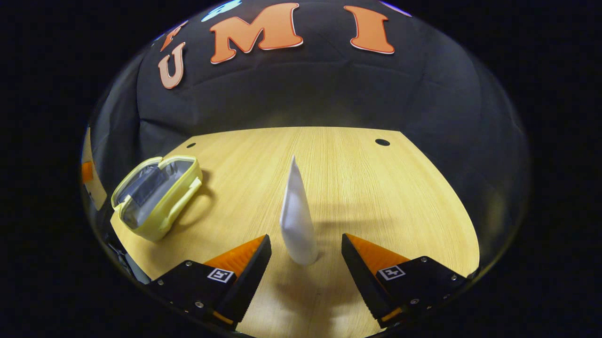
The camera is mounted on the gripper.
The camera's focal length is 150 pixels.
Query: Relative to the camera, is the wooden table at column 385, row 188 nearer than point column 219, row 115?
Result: yes
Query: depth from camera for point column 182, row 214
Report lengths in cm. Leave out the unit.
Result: 25.5
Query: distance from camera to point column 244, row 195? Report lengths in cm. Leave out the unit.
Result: 31.1
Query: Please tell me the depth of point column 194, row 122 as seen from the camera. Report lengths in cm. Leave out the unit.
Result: 59.2
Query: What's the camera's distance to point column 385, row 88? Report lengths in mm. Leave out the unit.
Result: 398
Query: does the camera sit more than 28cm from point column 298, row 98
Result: yes
